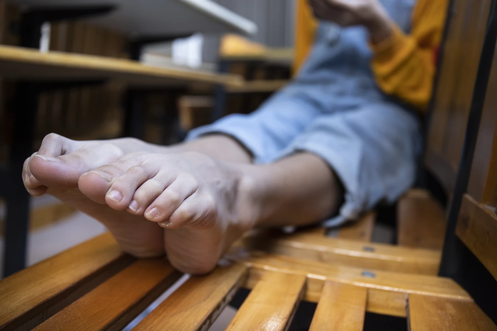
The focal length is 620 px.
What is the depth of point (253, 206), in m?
0.848
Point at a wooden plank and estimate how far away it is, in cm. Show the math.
Position in the image: (372, 280)
Edges: (232, 256), (469, 298)
Size in pixels = sqrt((469 - 232)^2 + (298 - 256)^2) = 241 px
True size: about 32.0 cm
Depth = focal length * true size / size in pixels = 620 * 32.0 / 241 = 82.3 cm
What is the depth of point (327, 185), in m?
1.020
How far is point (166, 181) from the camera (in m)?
0.700
